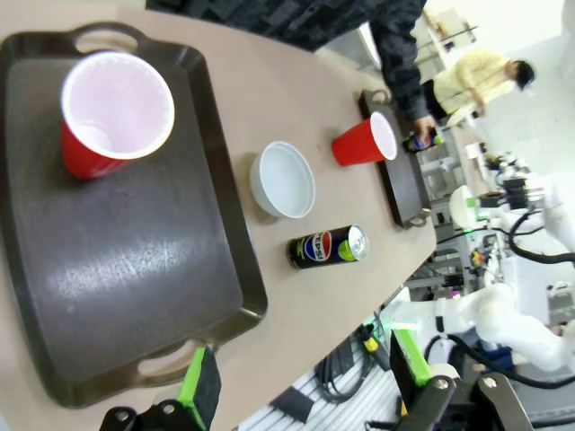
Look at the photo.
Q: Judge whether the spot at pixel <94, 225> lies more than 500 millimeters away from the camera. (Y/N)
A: N
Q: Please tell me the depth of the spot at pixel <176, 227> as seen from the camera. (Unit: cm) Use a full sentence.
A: From the viewpoint of this photo, the spot at pixel <176, 227> is 38.0 centimeters away.
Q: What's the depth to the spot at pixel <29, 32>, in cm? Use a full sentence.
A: Measured from the camera, the spot at pixel <29, 32> is 22.8 centimeters away.
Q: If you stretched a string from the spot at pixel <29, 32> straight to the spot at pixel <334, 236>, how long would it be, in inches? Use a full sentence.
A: The distance from the spot at pixel <29, 32> to the spot at pixel <334, 236> is 18.2 inches.
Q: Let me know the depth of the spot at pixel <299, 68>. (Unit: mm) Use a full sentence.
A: The spot at pixel <299, 68> appears at a camera distance of 639 millimeters.
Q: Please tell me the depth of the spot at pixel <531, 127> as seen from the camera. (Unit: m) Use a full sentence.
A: From where the picture was taken, the spot at pixel <531, 127> is about 2.760 meters away.
